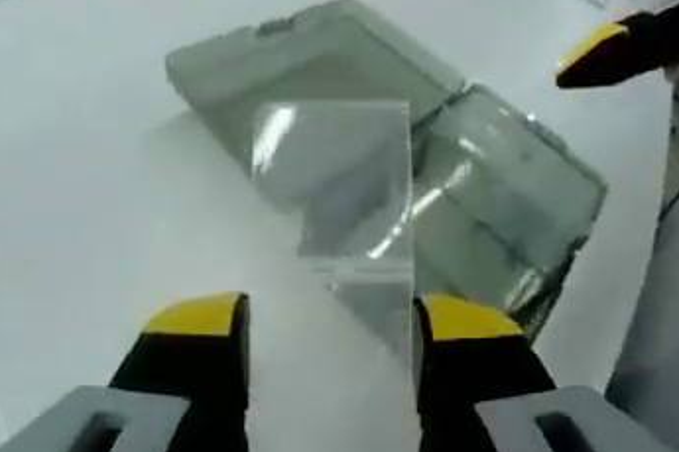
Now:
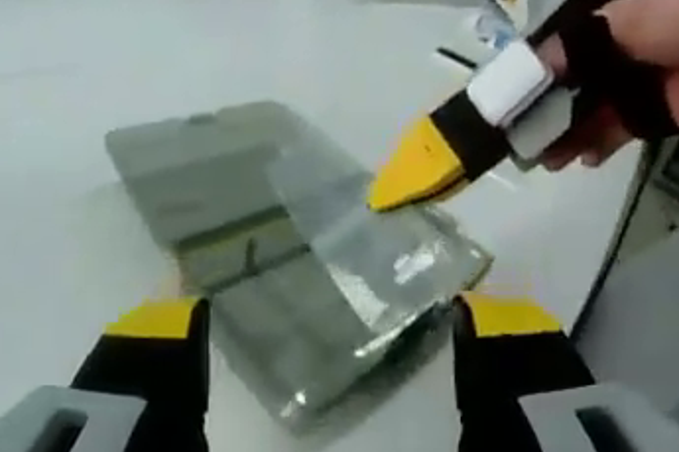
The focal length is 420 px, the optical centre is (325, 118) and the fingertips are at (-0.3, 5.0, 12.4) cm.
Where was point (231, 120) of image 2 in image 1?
[309, 24]
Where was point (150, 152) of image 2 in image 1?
[224, 70]
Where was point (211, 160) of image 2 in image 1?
[297, 69]
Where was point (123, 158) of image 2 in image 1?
[190, 81]
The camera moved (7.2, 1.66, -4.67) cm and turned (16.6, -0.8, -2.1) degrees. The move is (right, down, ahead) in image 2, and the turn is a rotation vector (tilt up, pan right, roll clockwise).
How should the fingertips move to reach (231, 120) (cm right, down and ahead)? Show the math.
Same point in image 1: (309, 24)
Lens distortion: small
With the camera's turn undone = (309, 24) rotated by (-16.6, 0.8, 2.1) degrees = (316, 147)
Shift in x = 316 − 231 = 85 px
Pixels from centre = 316 − 325 = -9 px
Depth = (focal length × move right − pixels from centre × move ahead) ÷ shift = (420 × 7.2 − (-9) × (-4.67)) ÷ 85 = (3024 − 42.03) ÷ 85 = 2981.97 ÷ 85 = 35.1 cm
Right of the camera ≈ -8.1 cm
Down from the camera ≈ 0.2 cm
From the fingertips = (right, down, depth) − fingertips = (-8.1, 0.2, 35.1) − (-0.3, 5.0, 12.4) = (-7.8, -4.8, 22.7) cm
Between the fingers? no
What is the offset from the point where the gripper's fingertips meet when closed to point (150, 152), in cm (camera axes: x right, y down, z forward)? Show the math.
Same point in image 1: (224, 70)
Lens distortion: too large to triangulate
Depth by eye ≈ 28.9 cm
Right of the camera ≈ -12.9 cm
Down from the camera ≈ 2.5 cm
From the fingertips = (right, down, depth) − fingertips = (-12.9, 2.5, 28.9) − (-0.3, 5.0, 12.4) = (-12.6, -2.5, 16.5) cm
Between the fingers? no
